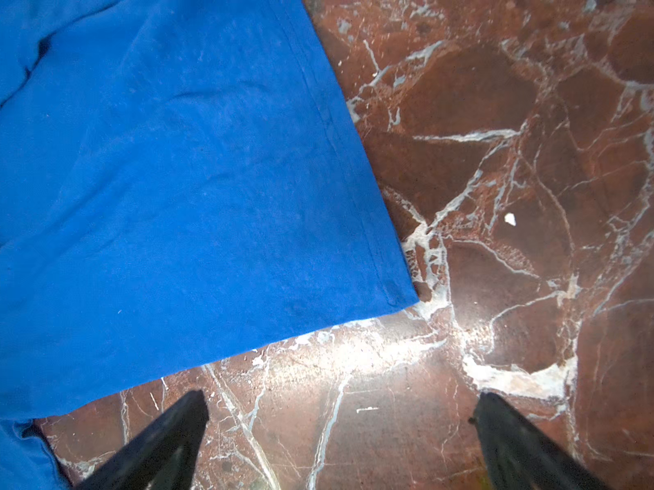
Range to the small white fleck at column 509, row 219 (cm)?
15.9 cm.
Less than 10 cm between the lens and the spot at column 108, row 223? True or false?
False.
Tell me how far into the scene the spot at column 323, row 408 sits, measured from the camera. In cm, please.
20.2 cm.
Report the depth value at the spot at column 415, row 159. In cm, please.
16.9 cm.
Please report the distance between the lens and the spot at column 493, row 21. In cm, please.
15.1 cm.
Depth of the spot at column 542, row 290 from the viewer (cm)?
15.8 cm.
